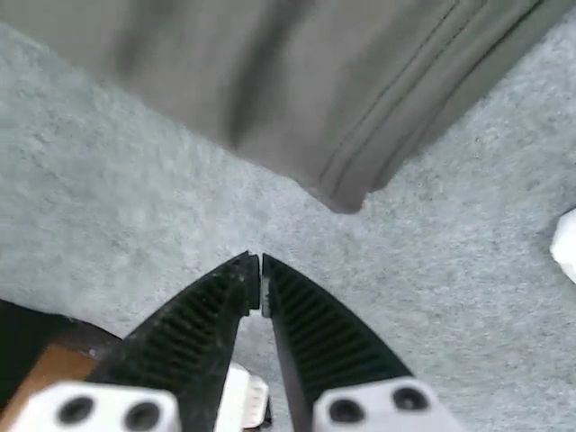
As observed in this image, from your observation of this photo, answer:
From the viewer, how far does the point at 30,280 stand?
0.781 ft

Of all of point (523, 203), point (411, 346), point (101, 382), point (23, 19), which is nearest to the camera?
point (101, 382)

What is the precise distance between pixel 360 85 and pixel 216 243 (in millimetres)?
109

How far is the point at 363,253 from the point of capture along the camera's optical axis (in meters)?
0.209

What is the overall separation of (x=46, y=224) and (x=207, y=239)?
3.35 inches

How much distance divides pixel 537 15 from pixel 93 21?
16.0 cm

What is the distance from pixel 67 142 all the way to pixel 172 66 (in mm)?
65

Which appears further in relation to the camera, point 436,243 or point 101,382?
point 436,243

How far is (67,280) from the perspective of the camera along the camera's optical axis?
0.778 ft

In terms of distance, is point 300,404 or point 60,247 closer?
point 300,404

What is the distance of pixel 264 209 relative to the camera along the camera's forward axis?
0.654 feet

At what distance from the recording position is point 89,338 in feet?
0.897

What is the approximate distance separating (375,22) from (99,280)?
0.197m

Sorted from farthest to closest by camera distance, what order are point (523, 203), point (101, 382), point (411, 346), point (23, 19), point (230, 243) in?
point (411, 346) → point (230, 243) → point (523, 203) → point (23, 19) → point (101, 382)

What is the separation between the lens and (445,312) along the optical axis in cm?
22.9

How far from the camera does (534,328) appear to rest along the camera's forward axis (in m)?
0.230

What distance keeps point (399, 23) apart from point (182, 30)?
0.079 metres

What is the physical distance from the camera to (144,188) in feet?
0.651

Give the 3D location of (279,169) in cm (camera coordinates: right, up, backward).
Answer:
(-0.2, 1.9, -18.3)

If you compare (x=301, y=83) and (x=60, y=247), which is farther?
(x=60, y=247)

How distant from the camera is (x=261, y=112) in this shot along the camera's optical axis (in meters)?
0.168

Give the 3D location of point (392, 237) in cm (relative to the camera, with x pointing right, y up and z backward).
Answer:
(5.4, -1.3, -20.1)

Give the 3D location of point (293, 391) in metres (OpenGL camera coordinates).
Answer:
(0.002, -0.040, -0.091)
